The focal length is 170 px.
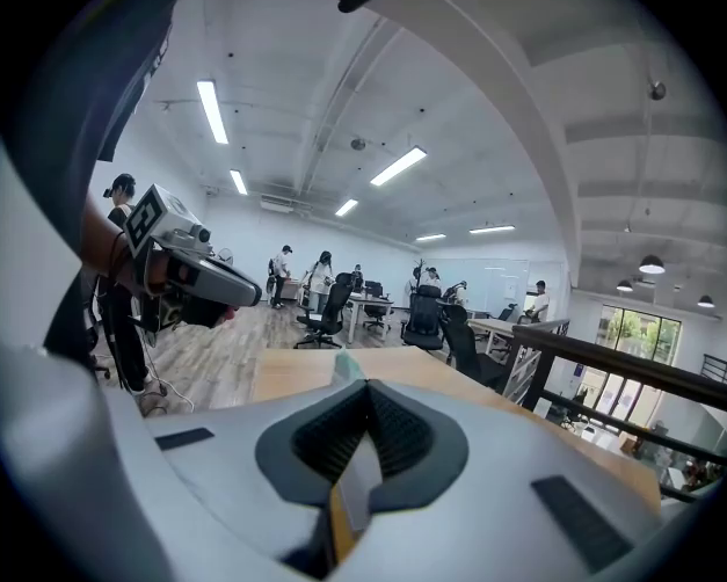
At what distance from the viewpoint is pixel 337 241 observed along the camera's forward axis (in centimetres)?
559.1

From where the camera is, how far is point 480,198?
4.045 metres

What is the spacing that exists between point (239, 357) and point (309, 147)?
3679mm

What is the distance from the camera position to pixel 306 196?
489.7 centimetres

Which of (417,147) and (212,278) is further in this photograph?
(417,147)

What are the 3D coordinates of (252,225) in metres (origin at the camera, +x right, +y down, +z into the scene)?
(-3.385, -2.004, 4.641)

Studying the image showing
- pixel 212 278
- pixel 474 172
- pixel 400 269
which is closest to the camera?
pixel 212 278

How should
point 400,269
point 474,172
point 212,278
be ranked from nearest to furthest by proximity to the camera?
point 212,278, point 474,172, point 400,269

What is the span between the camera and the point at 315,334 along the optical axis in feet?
8.575

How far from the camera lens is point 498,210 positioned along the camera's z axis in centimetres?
427.2

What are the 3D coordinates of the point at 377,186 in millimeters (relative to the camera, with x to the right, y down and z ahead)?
(379, -2893, 4398)

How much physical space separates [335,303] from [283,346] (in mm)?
1037

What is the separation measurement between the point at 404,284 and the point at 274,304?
449.0 centimetres

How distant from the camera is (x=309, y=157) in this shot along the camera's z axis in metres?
3.011

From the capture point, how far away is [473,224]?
5032mm

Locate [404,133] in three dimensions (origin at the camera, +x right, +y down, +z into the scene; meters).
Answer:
(0.716, -2.806, 2.469)

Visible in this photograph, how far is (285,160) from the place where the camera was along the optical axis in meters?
3.279

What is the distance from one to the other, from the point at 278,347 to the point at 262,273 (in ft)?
11.246

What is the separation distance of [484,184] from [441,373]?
15.809 ft

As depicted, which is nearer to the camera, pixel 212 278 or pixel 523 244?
pixel 212 278

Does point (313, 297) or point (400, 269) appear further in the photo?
point (400, 269)

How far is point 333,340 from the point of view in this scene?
2.986 m

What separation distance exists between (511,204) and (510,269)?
1.900m
